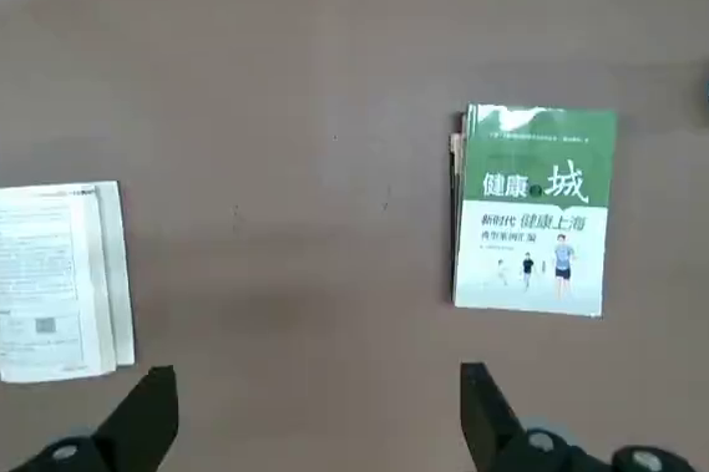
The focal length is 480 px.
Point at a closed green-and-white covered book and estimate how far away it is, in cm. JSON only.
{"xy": [531, 208], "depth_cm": 56.5}
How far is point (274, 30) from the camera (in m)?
0.60
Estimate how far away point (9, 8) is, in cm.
60.5
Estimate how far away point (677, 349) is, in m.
0.61
